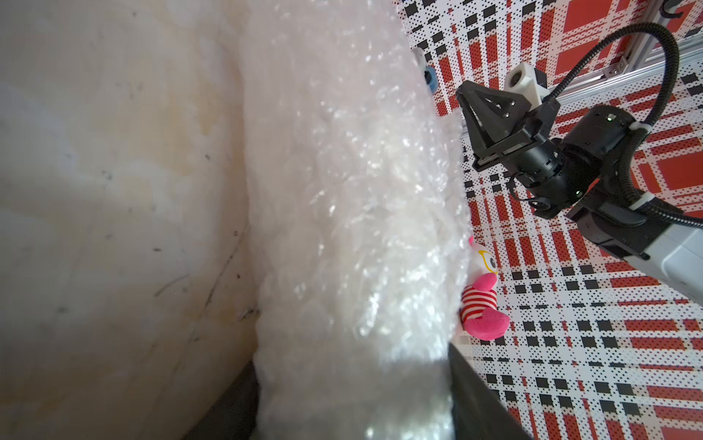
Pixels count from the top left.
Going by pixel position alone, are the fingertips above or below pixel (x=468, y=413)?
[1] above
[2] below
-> 1
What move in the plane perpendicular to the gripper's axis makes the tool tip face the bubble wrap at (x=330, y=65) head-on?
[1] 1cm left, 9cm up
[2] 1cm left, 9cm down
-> 1
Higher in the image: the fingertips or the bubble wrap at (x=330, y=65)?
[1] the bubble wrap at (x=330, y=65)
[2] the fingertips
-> 1
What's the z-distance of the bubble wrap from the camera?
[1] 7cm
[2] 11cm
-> 1
